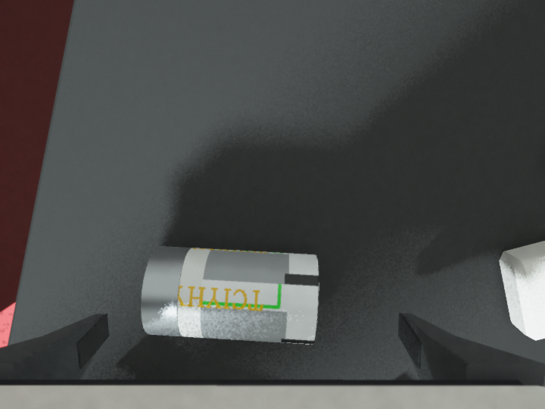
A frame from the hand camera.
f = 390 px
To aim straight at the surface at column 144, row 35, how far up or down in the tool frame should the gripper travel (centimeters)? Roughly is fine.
Up 10 cm.
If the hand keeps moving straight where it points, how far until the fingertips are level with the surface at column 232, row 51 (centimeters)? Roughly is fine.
Approximately 2 cm.
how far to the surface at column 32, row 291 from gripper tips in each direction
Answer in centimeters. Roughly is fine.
Left 10 cm / up 0 cm / forward 3 cm.
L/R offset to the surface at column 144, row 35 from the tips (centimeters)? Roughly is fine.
Left 4 cm.
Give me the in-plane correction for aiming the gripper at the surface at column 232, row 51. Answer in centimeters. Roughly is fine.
Left 1 cm / up 10 cm.
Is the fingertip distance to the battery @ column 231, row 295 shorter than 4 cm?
Yes.
